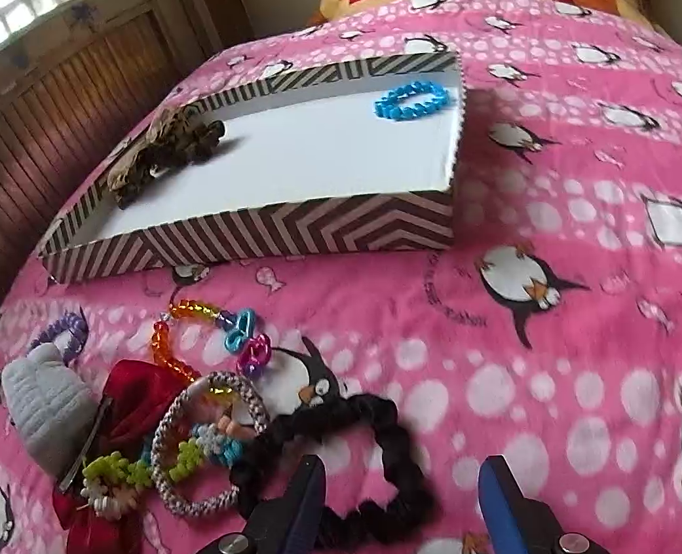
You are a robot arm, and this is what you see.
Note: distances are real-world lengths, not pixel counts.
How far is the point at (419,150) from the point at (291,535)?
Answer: 0.247 meters
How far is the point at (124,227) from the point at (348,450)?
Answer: 0.290 meters
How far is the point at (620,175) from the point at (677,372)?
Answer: 0.147 meters
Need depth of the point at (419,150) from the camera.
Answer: 0.266 meters
